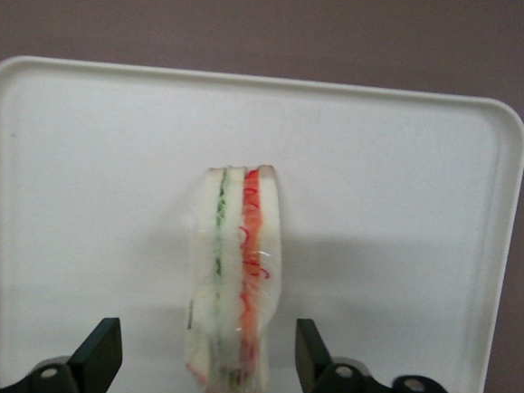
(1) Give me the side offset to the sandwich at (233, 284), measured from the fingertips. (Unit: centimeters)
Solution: Roughly 1.0 cm right.
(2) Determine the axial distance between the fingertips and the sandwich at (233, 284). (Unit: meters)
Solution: The sandwich at (233, 284): 0.036 m.
